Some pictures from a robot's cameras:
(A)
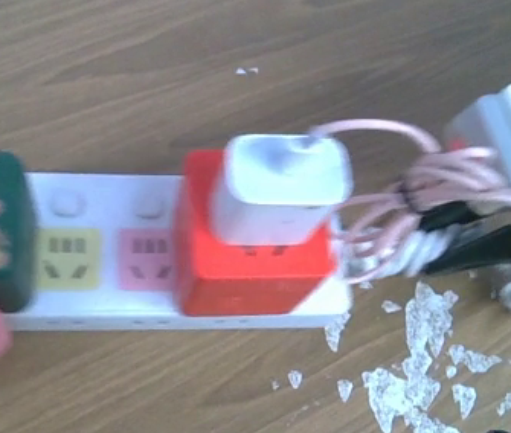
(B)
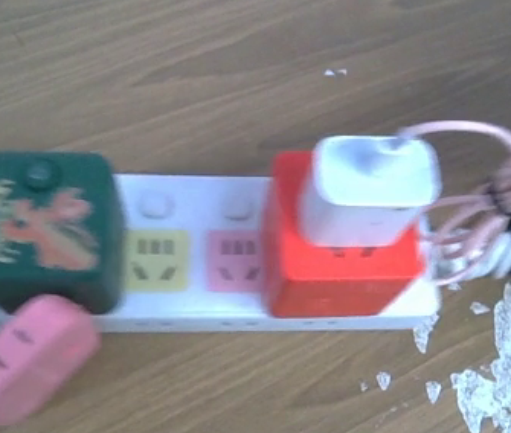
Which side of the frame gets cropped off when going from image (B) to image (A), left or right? Left
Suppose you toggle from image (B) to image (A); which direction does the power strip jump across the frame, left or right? Left
